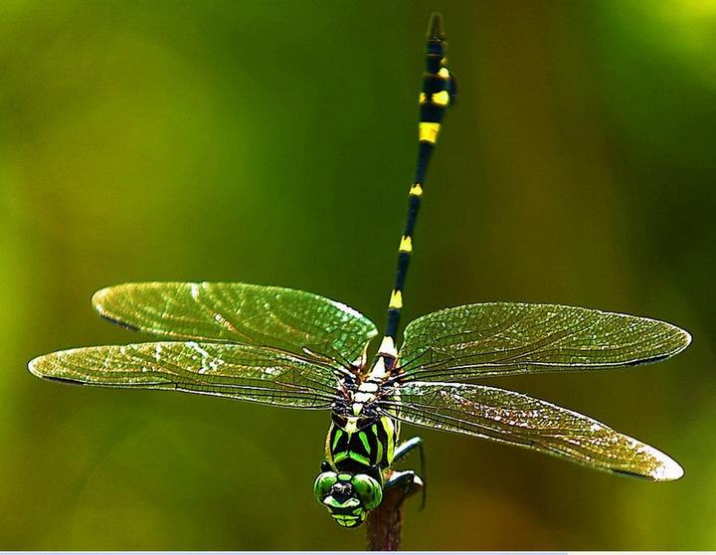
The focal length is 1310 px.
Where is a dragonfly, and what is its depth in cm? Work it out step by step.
Location: (387, 377)
Endpoints: (39, 357), (685, 347)
Span in the image = sqrt((685 - 39)^2 + (357 - 347)^2) = 646 px
Real span ≈ 8.5 cm
Depth = focal length * real span / span in the image = 1310 * 8.5 / 646 = 17.2 cm
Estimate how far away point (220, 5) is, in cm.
22.0
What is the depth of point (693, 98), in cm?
20.6
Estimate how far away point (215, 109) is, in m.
0.220
